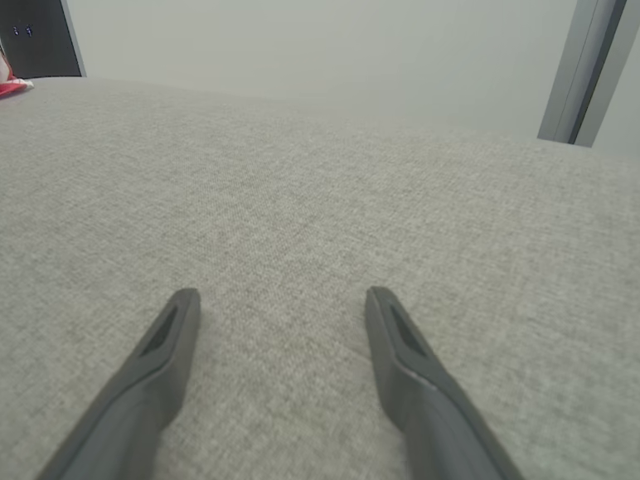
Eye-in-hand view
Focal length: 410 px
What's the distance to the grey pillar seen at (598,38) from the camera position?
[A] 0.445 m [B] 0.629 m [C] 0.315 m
A
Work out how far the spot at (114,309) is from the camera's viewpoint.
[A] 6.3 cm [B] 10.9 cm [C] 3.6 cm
B
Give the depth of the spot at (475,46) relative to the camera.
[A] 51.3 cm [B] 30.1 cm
A
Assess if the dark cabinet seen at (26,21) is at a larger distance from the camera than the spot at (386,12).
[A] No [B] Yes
B
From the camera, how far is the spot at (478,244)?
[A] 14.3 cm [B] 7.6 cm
A
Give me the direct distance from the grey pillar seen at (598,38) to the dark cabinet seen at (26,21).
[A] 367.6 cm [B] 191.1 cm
B
